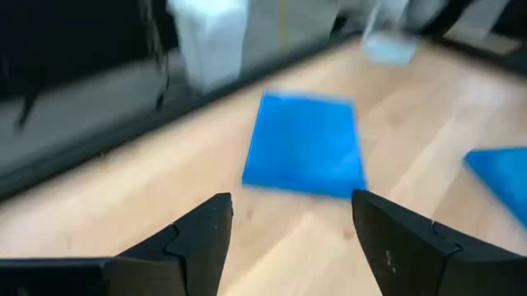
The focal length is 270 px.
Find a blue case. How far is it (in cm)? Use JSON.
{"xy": [305, 150], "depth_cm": 32.5}
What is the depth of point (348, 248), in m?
0.259
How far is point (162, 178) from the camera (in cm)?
30.3
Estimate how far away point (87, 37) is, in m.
1.482
